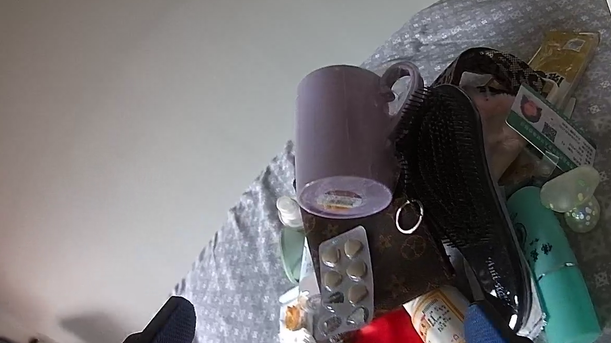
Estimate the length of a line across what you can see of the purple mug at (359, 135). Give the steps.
Physical span ≈ 12.2 cm
Edges: (359, 67), (359, 217)
Span in pixels = 217 − 67 = 150 px
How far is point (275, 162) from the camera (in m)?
0.68
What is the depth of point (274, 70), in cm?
116.6
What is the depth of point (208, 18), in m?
1.01
